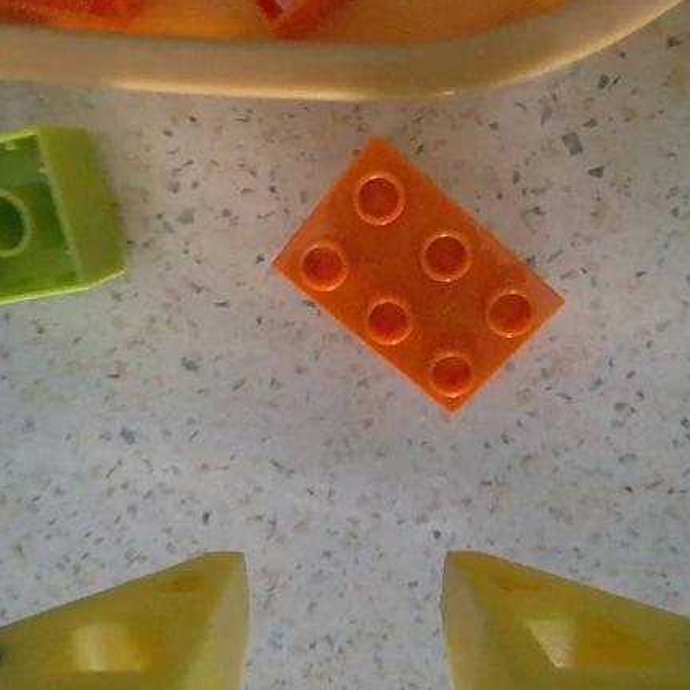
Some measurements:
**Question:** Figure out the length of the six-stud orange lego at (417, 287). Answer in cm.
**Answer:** 4.7 cm

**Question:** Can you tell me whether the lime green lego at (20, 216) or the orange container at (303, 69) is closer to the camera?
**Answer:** The orange container

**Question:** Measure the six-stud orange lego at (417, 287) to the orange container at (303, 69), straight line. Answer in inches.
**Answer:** 2.2 in

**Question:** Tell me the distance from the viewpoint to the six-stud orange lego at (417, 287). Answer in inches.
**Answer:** 4.8 in

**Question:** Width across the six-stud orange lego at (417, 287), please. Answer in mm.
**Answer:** 31 mm

